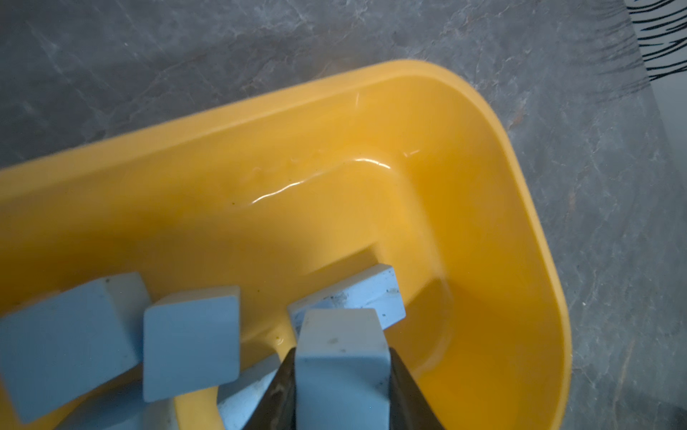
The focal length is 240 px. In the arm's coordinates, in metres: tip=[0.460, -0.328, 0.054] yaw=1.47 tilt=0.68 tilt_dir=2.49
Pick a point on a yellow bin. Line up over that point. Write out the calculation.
Yellow bin: at (327, 176)
Where the gripper would land: (341, 352)
Error right in the picture ~ 0.007 m (measured in the arm's xy plane; from this camera angle, the point appears left of the landing spot)
Error up in the picture ~ 0.076 m
Picture right, in the arm's axes = (cos(yaw), sin(yaw)) = (cos(1.47), sin(1.47)) = (0.101, 0.995)
Picture up, in the arm's axes = (-sin(yaw), cos(yaw)) = (-0.995, 0.101)
Move = error right * picture right + error up * picture up = 0.007 * (0.101, 0.995) + 0.076 * (-0.995, 0.101) = (-0.075, 0.015) m
New position = tip + move = (0.460, -0.328) + (-0.075, 0.015) = (0.385, -0.313) m
Distance to move = sqrt((-0.075)**2 + 0.015**2) = 0.076 m
Lined up before the move (within 0.02 m)? 0.076 >= 0.02, so no
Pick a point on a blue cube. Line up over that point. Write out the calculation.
Blue cube: at (191, 327)
Where the gripper would land: (341, 352)
Error right in the picture ~ -0.054 m
Error up in the picture ~ 0.013 m
Picture right, in the arm's axes = (cos(yaw), sin(yaw)) = (cos(1.47), sin(1.47)) = (0.101, 0.995)
Picture up, in the arm's axes = (-sin(yaw), cos(yaw)) = (-0.995, 0.101)
Move = error right * picture right + error up * picture up = -0.054 * (0.101, 0.995) + 0.013 * (-0.995, 0.101) = (-0.018, -0.052) m
New position = tip + move = (0.460, -0.328) + (-0.018, -0.052) = (0.442, -0.380) m
Distance to move = sqrt((-0.018)**2 + (-0.052)**2) = 0.055 m
Lined up before the move (within 0.02 m)? 0.055 >= 0.02, so no
